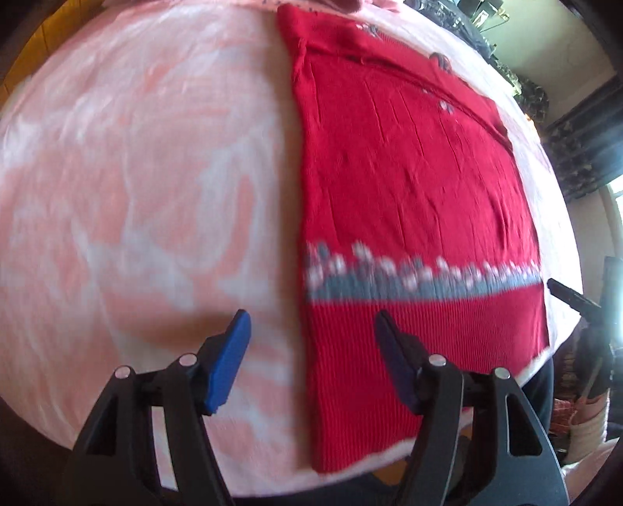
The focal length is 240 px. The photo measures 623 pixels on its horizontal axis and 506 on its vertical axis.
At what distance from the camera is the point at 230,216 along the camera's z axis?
5.23 inches

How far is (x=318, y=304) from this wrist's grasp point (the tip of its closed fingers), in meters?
0.009

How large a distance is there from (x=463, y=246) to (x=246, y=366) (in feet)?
0.665

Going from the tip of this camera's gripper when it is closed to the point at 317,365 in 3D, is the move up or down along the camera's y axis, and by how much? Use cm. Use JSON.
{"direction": "down", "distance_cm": 2.6}

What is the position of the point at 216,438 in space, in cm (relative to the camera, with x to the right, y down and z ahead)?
(-5.4, 10.3, 9.8)

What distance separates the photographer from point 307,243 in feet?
0.457

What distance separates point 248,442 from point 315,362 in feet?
0.214

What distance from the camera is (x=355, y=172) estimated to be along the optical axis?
0.163m

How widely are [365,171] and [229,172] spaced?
3.77 inches

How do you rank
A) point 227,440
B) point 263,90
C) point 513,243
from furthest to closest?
1. point 513,243
2. point 263,90
3. point 227,440

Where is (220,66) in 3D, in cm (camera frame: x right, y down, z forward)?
(-8.4, -17.4, 15.5)

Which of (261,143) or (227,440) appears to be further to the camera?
(261,143)

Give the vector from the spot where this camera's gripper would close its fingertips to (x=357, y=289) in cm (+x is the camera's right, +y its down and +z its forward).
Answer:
(2.8, -1.5, 1.3)

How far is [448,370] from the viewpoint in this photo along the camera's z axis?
6.5cm

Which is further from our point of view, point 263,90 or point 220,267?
point 263,90

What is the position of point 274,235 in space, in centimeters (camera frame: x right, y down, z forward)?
(-2.2, -1.2, 13.9)

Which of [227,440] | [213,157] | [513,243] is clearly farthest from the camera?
[513,243]

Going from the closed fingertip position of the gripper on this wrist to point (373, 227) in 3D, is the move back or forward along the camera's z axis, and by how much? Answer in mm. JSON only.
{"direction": "forward", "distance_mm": 27}

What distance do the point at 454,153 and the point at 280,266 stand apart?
235 mm

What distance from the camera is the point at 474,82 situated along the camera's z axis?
40.7 cm

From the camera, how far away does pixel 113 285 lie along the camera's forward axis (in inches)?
3.98

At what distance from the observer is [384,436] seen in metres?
0.123

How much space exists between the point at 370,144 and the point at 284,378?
0.180 m

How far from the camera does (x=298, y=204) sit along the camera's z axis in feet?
0.484

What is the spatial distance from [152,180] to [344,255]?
13.2 centimetres

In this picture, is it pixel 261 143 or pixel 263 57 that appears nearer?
pixel 261 143

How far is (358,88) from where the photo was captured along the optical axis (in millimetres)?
192
